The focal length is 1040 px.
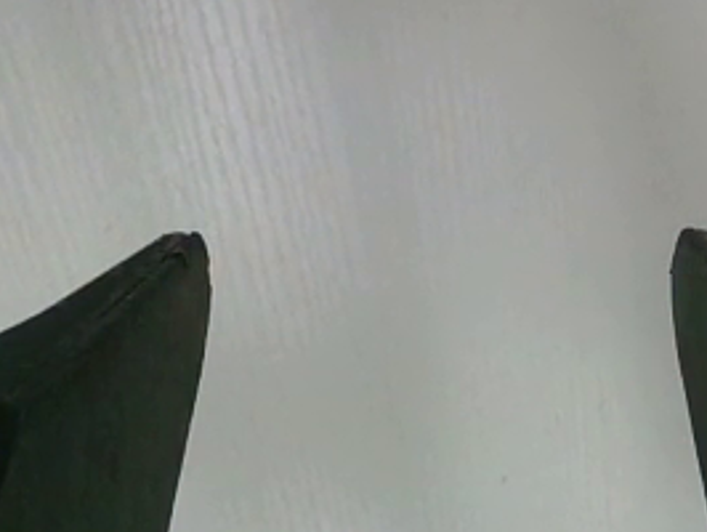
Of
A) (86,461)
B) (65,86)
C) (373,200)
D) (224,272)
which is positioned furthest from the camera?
(373,200)

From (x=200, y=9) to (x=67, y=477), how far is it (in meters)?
0.209

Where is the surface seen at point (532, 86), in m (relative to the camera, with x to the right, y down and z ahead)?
(0.063, -0.063, 0.360)

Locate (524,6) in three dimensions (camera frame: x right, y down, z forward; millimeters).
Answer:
(59, -89, 347)

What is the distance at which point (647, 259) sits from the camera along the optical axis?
0.421m

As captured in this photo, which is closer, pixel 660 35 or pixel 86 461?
pixel 86 461

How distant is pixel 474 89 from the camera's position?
1.135 ft

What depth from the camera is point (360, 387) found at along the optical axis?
1.184ft

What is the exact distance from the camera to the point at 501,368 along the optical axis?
15.52 inches

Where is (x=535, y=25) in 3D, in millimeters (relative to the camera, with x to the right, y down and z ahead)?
(63, -83, 352)

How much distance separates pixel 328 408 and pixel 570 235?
0.113 m

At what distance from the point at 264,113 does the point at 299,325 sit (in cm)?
7.2

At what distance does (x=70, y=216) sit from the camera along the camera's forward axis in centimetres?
28.8

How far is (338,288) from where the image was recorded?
1.125ft

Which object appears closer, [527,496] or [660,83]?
[660,83]

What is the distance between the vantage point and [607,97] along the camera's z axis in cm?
38.1

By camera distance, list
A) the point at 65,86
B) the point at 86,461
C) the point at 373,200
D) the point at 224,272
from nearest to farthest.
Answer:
the point at 86,461, the point at 65,86, the point at 224,272, the point at 373,200

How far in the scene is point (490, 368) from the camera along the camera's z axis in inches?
15.42

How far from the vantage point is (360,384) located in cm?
36.0

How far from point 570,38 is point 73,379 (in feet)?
0.970

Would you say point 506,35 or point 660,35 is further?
point 660,35

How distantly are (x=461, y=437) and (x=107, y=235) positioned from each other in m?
0.163

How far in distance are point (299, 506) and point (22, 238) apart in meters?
0.137
